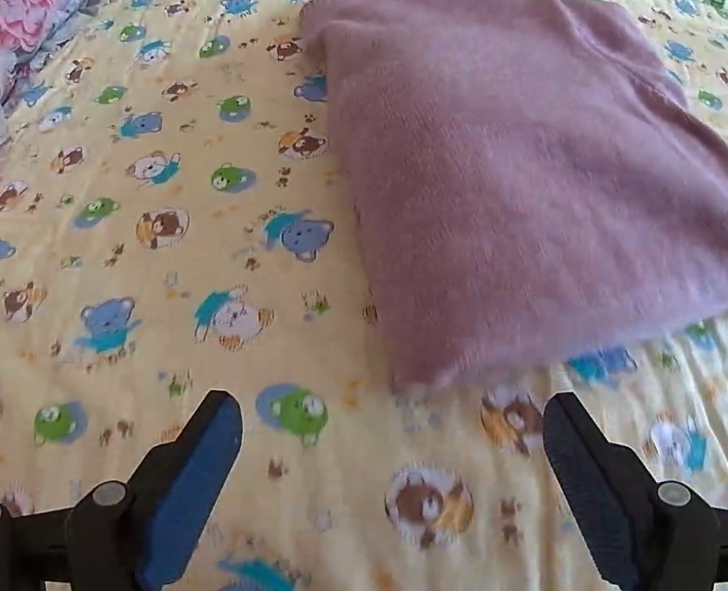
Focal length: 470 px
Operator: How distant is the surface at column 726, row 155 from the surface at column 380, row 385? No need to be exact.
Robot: 219 mm.
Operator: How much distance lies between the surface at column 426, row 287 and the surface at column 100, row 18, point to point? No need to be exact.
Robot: 429 mm.
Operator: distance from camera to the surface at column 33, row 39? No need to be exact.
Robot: 313 mm.
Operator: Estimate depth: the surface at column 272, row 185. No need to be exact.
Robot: 256 mm.
